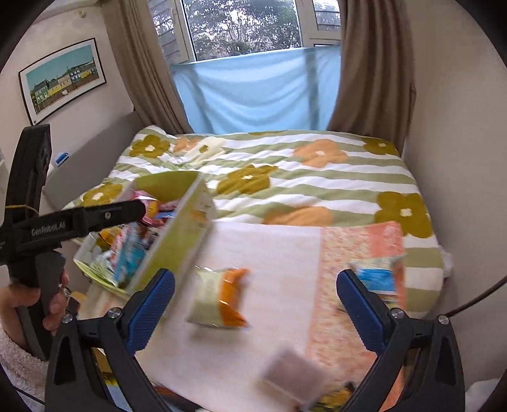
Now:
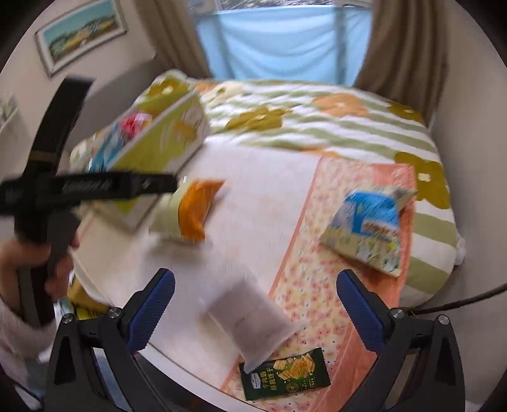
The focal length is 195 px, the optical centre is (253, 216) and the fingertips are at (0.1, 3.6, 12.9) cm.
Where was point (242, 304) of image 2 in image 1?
[292, 368]
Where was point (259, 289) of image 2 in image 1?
[298, 353]
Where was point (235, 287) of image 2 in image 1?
[283, 357]
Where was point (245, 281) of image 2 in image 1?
[289, 351]
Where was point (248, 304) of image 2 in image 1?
[295, 366]
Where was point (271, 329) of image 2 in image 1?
[316, 379]
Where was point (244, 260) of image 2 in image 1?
[281, 334]
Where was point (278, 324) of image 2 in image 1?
[319, 373]
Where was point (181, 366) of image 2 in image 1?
out of view
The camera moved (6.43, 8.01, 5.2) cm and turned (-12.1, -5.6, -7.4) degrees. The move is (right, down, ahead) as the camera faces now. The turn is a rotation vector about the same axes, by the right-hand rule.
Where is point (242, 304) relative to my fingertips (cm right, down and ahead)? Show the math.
Same point in image 1: (292, 368)
Lens distortion: too large to triangulate
Estimated depth ≈ 19.2 cm
Right of the camera ≈ -1.2 cm
Down from the camera ≈ 9.3 cm
Offset = (right, down, depth) - fingertips = (-1.2, 9.3, 19.2) - (0.1, 3.6, 12.9) = (-1.3, 5.7, 6.3) cm
Would the fingertips close on that exact spot? no
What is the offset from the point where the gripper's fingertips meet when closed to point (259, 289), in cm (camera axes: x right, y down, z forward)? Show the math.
Same point in image 1: (298, 353)
Lens distortion: too large to triangulate
Estimated depth ≈ 20.7 cm
Right of the camera ≈ 0.7 cm
Down from the camera ≈ 8.1 cm
Offset = (right, down, depth) - fingertips = (0.7, 8.1, 20.7) - (0.1, 3.6, 12.9) = (0.6, 4.5, 7.8) cm
Would the fingertips close on that exact spot? no
